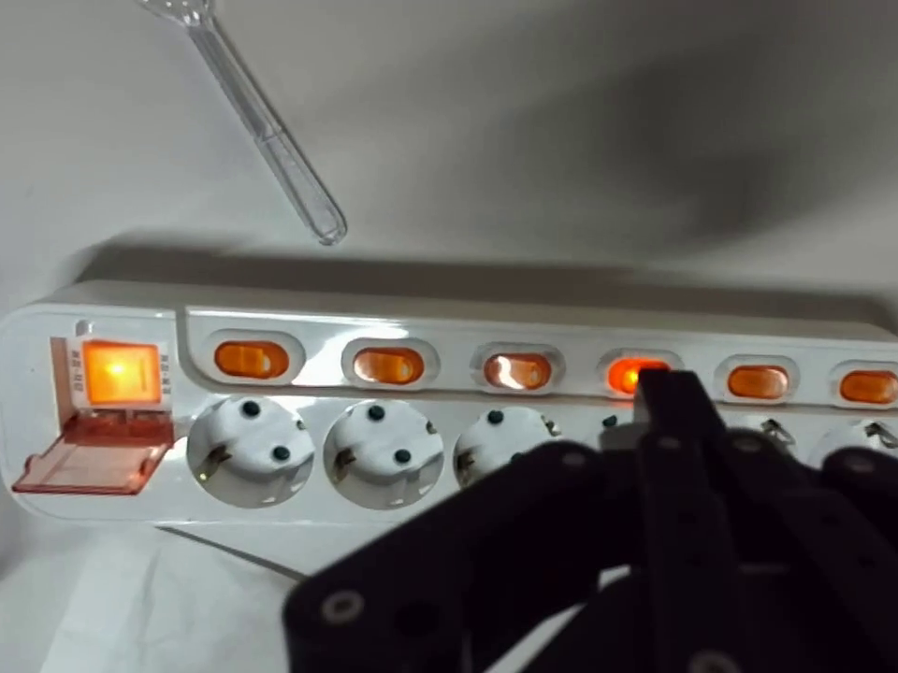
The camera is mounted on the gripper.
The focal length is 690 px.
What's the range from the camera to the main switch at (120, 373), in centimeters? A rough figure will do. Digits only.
21
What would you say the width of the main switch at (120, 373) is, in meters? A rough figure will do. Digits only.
0.02
